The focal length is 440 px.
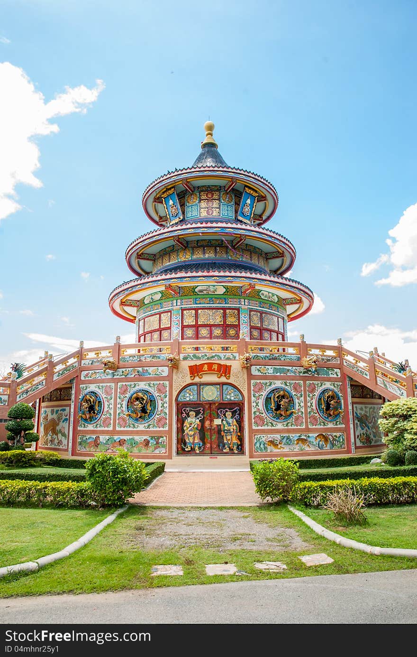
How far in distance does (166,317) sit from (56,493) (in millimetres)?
18577

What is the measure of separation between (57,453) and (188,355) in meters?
9.87

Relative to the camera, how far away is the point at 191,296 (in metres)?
30.8

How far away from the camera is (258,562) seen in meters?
8.48

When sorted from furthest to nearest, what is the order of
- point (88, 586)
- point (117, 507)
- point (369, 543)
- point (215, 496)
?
point (215, 496)
point (117, 507)
point (369, 543)
point (88, 586)

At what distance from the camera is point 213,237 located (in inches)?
1300

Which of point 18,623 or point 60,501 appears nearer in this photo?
point 18,623

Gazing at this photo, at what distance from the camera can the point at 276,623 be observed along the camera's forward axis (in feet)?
19.1

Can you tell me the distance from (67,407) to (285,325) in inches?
665

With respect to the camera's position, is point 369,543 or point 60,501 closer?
point 369,543

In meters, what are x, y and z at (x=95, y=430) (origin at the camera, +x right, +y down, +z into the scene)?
(-6.63, 5.98, 26.08)

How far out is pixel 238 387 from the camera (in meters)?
25.2

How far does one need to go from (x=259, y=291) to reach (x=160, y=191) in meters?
11.6

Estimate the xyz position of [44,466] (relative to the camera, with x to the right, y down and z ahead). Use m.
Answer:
(-8.31, 6.95, 22.50)

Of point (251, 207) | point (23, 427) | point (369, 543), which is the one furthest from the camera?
point (251, 207)

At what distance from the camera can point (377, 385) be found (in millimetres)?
26219

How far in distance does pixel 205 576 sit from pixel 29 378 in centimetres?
2154

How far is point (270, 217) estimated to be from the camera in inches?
1561

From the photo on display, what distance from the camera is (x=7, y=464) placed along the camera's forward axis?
21.4 metres

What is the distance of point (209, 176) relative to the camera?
33.2 meters

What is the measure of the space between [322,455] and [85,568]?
774 inches

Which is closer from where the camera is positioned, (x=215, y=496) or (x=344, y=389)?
(x=215, y=496)

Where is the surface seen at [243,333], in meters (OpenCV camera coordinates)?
(2.36, 0.32, 29.72)
